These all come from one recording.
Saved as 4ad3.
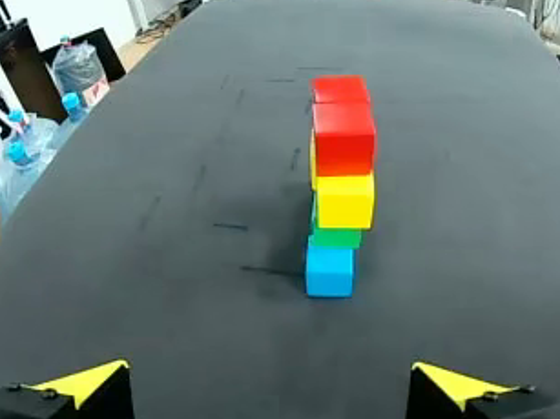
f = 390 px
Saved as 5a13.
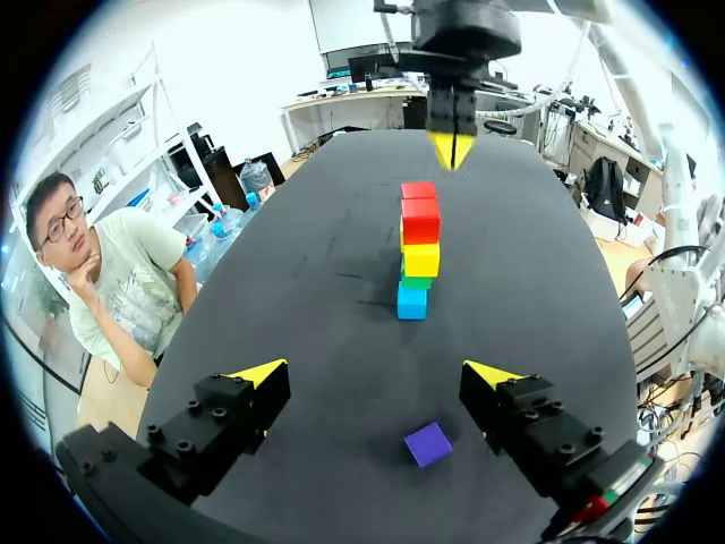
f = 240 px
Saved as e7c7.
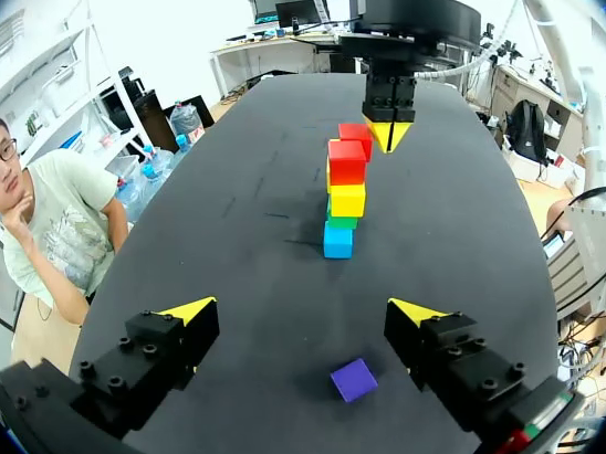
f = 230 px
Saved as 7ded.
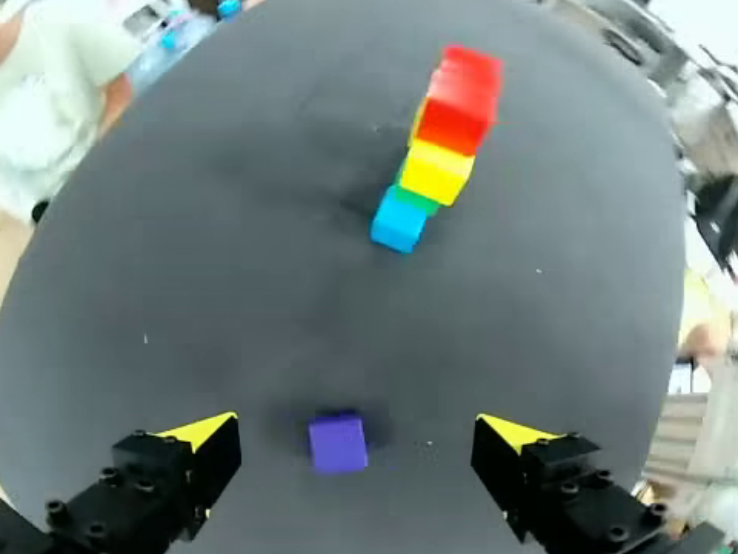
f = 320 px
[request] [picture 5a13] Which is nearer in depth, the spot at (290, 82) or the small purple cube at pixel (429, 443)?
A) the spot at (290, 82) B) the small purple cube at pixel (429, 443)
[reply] B
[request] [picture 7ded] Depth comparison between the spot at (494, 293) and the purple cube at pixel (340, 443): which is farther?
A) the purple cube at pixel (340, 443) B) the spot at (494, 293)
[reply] B
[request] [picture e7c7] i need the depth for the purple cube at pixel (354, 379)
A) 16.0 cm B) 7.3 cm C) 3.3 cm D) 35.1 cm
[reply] A
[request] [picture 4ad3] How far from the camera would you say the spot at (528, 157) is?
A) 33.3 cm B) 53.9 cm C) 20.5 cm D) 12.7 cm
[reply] A
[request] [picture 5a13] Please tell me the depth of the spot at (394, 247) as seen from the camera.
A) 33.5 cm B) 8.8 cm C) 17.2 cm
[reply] A
